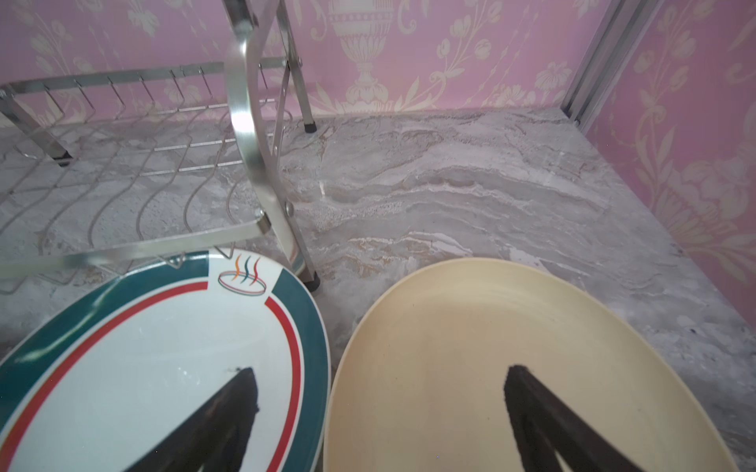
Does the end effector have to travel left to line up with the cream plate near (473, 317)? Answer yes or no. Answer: No.
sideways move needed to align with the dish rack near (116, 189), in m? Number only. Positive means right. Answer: -0.301
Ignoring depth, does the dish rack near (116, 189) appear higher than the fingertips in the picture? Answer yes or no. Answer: Yes.
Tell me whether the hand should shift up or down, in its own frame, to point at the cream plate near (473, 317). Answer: down
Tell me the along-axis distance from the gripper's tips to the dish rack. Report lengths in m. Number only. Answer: 0.235
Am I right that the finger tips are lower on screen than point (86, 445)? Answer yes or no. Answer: No.
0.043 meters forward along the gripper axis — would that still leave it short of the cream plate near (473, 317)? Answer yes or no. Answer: Yes.
